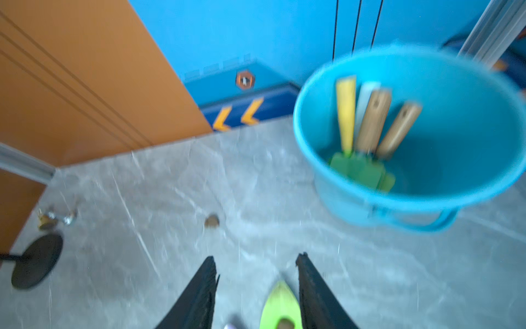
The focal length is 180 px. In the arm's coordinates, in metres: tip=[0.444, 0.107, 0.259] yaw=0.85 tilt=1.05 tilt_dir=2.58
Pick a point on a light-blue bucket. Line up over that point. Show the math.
Light-blue bucket: at (459, 159)
Where the gripper would land: (298, 280)
Error right in the image ≈ 0.208 m
Error up in the image ≈ 0.109 m
Image right, in the arm's axes = (cos(yaw), sin(yaw)) = (cos(0.85), sin(0.85)) = (0.660, 0.751)
Image up, in the arm's axes = (-sin(yaw), cos(yaw)) = (-0.751, 0.660)
Move = error right * image right + error up * image up = 0.208 * (0.660, 0.751) + 0.109 * (-0.751, 0.660) = (0.055, 0.228) m
Goal = tip + move = (0.444, 0.107) + (0.055, 0.228) = (0.499, 0.335) m
Distance to move = sqrt(0.055^2 + 0.228^2) = 0.235 m
Lined up before moving (within 0.02 m)? 0.235 >= 0.02, so no
